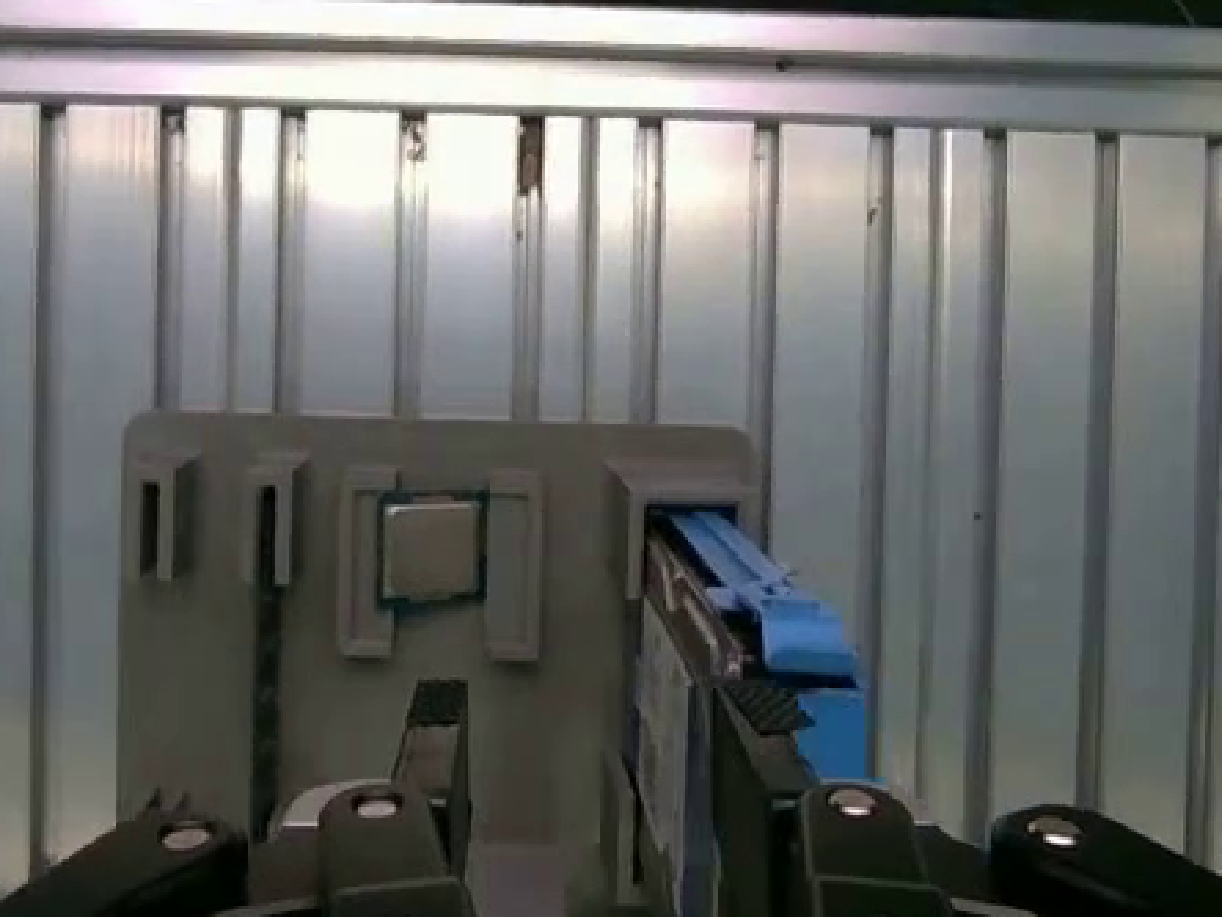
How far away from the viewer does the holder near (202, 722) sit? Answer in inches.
Roughly 14.1 in.

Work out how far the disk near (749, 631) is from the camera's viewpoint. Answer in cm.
Roughly 22.6 cm.

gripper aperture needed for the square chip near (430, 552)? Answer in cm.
Roughly 3.2 cm.

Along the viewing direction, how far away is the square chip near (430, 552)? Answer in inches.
Roughly 13.8 in.

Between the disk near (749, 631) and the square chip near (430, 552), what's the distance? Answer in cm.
Roughly 14.7 cm.

